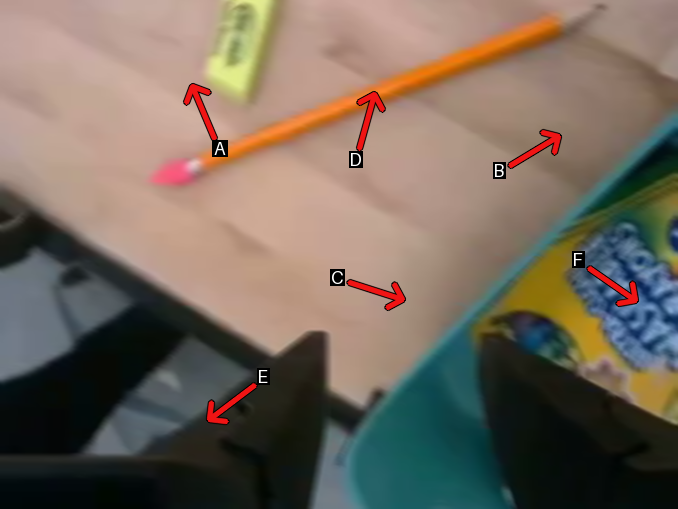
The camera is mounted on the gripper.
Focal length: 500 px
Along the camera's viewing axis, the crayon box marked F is 5.6 inches out.
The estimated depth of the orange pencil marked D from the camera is 7.7 inches.
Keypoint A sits 9.0 inches from the camera.
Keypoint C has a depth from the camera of 9.0 inches.
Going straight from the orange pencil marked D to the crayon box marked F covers 4.7 inches.
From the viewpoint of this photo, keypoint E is 2.7 inches away.
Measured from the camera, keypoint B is 7.1 inches away.
